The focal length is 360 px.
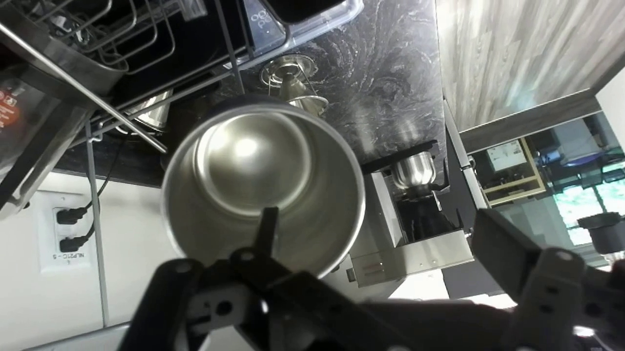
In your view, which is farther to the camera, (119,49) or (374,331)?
(119,49)

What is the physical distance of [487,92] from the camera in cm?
358.2

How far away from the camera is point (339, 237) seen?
0.591 feet

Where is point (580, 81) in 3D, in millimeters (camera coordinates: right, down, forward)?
(2930, -1048, 3928)

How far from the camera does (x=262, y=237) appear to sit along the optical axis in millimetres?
129

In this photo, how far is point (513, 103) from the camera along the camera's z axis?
4.18 metres

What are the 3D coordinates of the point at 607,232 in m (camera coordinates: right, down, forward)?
(0.298, 0.056, 0.363)

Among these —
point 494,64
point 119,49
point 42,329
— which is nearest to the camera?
point 119,49

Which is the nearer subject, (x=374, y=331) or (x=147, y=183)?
(x=374, y=331)

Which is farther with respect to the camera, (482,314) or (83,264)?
(83,264)

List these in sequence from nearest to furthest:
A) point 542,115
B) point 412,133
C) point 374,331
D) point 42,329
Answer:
point 374,331 → point 42,329 → point 412,133 → point 542,115

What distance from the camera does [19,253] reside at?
1.571 ft

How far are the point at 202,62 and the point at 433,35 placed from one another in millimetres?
479

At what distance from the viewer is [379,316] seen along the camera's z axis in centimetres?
8.6

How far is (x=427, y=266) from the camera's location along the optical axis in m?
1.31

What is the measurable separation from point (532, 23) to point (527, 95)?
5.714 feet

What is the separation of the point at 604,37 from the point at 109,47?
3.83 metres

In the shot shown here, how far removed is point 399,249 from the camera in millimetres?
1364

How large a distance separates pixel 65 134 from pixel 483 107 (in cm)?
435.0

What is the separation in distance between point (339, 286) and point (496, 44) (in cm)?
222.3

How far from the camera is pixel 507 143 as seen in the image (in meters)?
4.83

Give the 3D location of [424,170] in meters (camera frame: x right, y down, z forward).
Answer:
(0.438, -0.027, 1.407)

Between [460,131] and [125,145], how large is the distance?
189.49 inches
